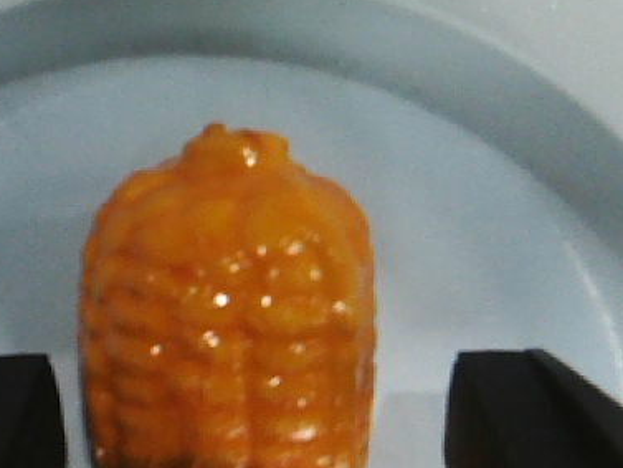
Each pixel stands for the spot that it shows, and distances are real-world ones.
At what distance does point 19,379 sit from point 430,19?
8.7 cm

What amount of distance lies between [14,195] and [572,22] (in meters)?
0.102

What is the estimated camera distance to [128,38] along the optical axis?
13.2 centimetres

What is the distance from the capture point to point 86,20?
130mm

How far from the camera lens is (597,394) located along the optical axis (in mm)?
102

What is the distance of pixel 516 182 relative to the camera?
0.150 metres

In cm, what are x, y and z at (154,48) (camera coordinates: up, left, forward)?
(3.1, 2.6, 13.4)

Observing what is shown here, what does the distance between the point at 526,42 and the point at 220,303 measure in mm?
78

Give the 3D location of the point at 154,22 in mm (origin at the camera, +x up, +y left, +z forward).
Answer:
(35, 26, 131)

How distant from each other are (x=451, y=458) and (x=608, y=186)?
60 mm

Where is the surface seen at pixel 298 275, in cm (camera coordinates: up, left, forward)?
(-0.5, 0.2, 10.7)

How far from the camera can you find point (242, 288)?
0.105m

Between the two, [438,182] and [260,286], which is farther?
[438,182]

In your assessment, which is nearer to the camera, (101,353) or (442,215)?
(101,353)

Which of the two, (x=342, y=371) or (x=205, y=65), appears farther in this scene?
(x=205, y=65)

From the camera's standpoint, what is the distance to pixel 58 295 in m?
0.141

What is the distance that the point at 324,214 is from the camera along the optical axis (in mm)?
112

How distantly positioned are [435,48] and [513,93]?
1.6 centimetres

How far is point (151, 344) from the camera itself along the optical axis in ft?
0.345

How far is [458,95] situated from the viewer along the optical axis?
0.145 meters

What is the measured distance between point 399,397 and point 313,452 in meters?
0.047
